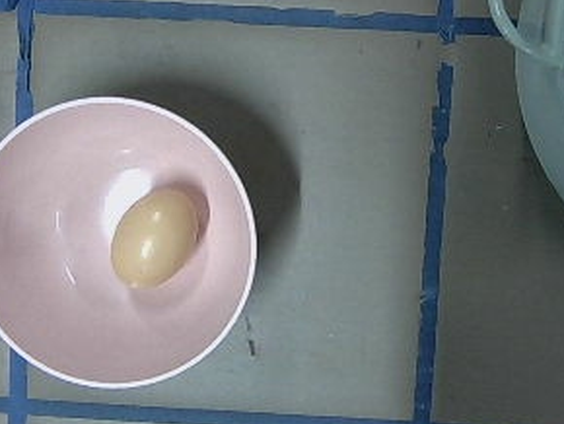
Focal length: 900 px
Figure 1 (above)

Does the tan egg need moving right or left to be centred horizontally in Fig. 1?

right

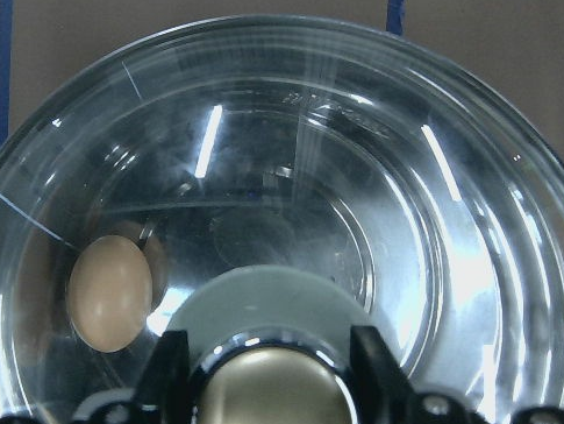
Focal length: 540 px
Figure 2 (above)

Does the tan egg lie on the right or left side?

left

